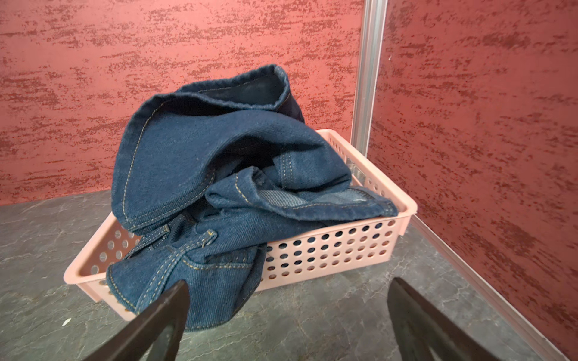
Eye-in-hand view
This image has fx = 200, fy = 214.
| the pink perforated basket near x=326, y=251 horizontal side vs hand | right |
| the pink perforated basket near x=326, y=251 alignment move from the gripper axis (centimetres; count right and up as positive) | (4.6, -7.9) |
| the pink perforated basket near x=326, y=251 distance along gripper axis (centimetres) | 9.8 |
